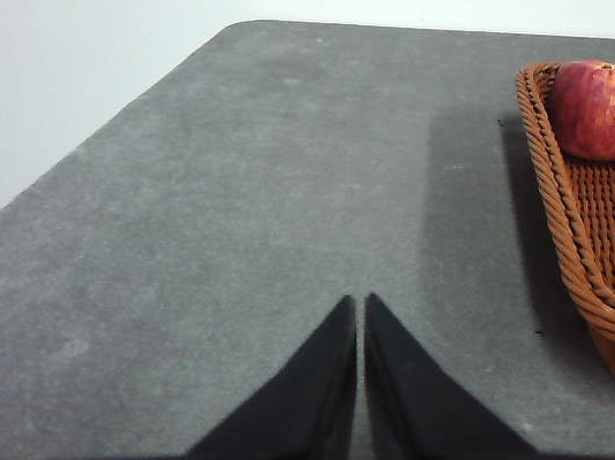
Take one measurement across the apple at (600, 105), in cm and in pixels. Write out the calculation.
Actual span ~ 6.8 cm
Edge pixels: (592, 159), (607, 63)
Span in the image = sqrt((607 - 592)**2 + (159 - 63)**2) = 97 px
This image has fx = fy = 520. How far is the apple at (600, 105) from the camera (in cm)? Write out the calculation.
Depth = focal length * actual span / span in the image = 520 * 6.8 / 97 = 36.5 cm
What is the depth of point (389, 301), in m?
0.282
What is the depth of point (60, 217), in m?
0.339
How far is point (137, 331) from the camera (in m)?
0.262
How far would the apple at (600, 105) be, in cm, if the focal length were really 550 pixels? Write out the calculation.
Depth = focal length * actual span / span in the image = 550 * 6.8 / 97 = 38.6 cm
